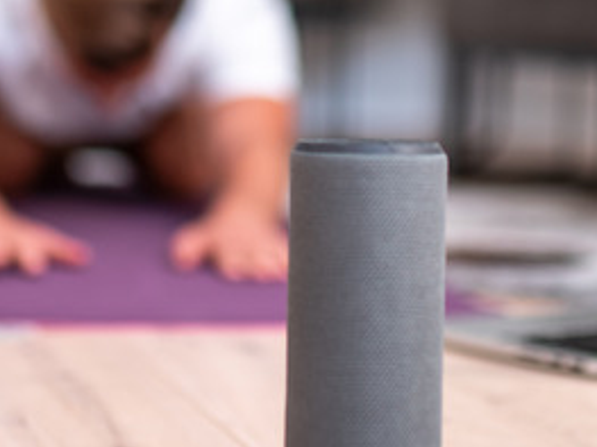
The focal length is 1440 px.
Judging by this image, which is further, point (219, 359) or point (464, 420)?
point (219, 359)

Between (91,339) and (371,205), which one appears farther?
(91,339)

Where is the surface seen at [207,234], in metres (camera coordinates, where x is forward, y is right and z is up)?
(1.68, -0.11, -0.01)

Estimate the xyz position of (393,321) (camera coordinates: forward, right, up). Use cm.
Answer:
(61, 4, -4)

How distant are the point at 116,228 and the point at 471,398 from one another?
105 cm

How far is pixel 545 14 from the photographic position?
2.60 metres

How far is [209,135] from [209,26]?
15 centimetres

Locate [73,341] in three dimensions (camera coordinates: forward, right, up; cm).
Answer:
(125, -19, -10)

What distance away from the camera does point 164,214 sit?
2215 mm

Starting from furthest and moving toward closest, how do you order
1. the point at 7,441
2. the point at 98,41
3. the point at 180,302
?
the point at 98,41
the point at 180,302
the point at 7,441

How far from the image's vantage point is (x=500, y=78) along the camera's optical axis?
4.66 meters

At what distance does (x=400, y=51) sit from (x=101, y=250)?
3.53m

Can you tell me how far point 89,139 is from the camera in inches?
91.7

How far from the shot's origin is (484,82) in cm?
460

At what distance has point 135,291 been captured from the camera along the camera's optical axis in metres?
1.46

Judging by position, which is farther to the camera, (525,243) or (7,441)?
(525,243)

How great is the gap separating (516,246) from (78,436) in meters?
1.16

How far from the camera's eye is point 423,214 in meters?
0.61

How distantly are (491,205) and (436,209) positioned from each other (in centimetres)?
200

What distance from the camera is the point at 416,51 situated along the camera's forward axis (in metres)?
5.20

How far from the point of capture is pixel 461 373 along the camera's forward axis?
1.14 meters

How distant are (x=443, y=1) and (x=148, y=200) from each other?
978 mm

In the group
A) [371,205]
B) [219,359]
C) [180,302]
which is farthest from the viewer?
[180,302]
